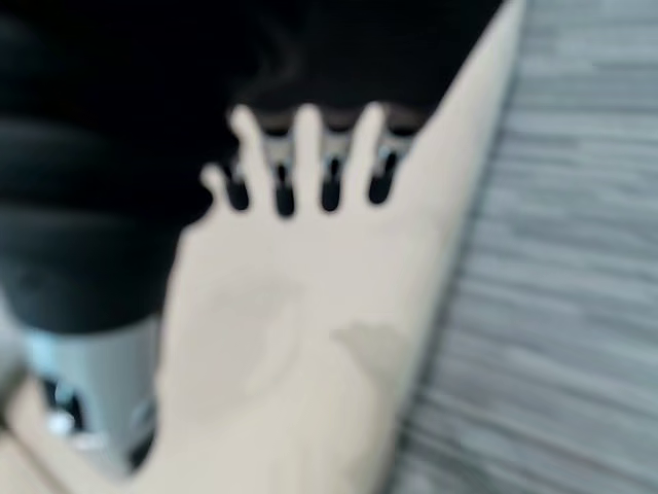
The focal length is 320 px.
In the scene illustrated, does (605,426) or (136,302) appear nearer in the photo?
(136,302)

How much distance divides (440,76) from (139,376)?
0.141m

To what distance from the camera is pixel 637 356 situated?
19.2cm

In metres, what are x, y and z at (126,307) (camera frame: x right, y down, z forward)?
(-0.060, 0.014, 0.106)

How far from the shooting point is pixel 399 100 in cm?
8.3

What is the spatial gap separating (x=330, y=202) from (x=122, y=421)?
0.429 ft

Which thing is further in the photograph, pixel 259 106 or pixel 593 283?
pixel 593 283

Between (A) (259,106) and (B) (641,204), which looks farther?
(B) (641,204)

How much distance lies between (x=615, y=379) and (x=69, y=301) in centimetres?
27.8

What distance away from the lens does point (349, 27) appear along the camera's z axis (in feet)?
0.212

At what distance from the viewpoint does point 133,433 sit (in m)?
0.143

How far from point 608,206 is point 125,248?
28.1 cm

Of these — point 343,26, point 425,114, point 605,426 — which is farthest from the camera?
point 605,426

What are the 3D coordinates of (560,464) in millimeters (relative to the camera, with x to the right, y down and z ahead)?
(150, 123, 196)

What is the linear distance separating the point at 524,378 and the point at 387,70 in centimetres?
22.0

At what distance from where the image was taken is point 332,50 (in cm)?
6.9

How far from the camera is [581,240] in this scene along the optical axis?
218mm

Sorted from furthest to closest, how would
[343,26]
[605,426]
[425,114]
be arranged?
[605,426] → [425,114] → [343,26]

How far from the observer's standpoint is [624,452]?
184 mm

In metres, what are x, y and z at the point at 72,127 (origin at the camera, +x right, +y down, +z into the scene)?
(-0.051, -0.029, 0.069)

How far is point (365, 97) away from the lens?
0.081 metres

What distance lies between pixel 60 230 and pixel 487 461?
25.7 centimetres

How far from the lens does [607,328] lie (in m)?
0.202
